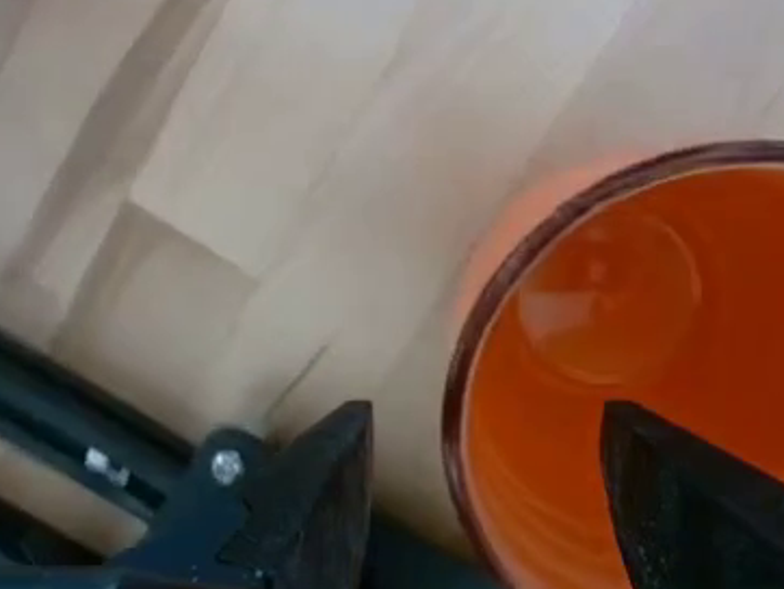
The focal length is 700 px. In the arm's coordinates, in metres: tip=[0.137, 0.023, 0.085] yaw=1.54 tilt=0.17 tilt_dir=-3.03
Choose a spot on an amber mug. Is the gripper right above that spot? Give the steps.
Amber mug: at (743, 284)
Where the gripper would land: (463, 305)
Gap right in the image ≈ 0.074 m
Gap up in the image ≈ 0.009 m
Image right, in the arm's axes = (cos(yaw), sin(yaw)) = (cos(1.54), sin(1.54)) = (0.031, 1.000)
Image up, in the arm's axes = (-sin(yaw), cos(yaw)) = (-1.000, 0.031)
Move = gap right × image right + gap up × image up = 0.074 × (0.031, 1.000) + 0.009 × (-1.000, 0.031) = (-0.007, 0.074) m
Target = tip + move = (0.137, 0.023) + (-0.007, 0.074) = (0.130, 0.097) m
Distance to move = √((-0.007)² + 0.074²) = 0.074 m
Lined up (within 0.02 m)? 0.074 ≥ 0.02, so no
